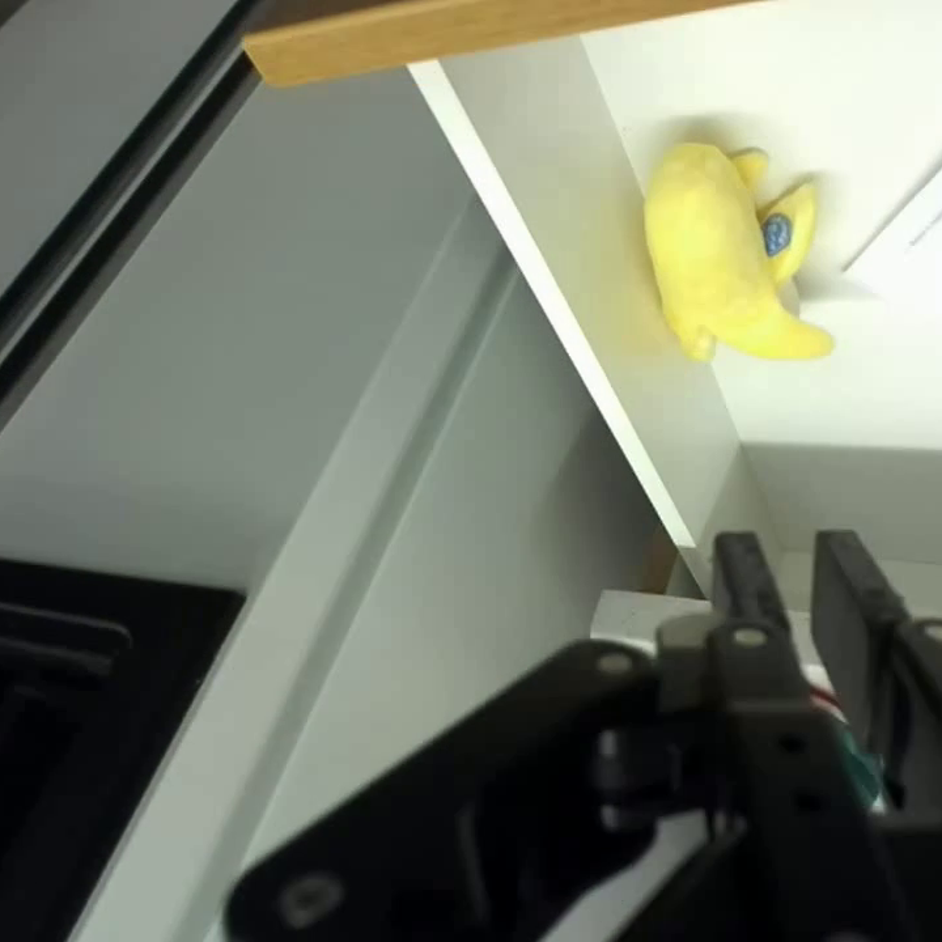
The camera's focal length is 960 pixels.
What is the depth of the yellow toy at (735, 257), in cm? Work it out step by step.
True span ≈ 8.9 cm
Edges: (722, 152), (747, 352)
Apparent span = √((747 - 722)² + (352 - 152)²) = 202 px
Distance from the camera = focal length × true span / apparent span = 960 × 8.9 / 202 = 42.3 cm
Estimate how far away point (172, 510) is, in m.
0.456
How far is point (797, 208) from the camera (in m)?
0.404
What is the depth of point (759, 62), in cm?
36.7
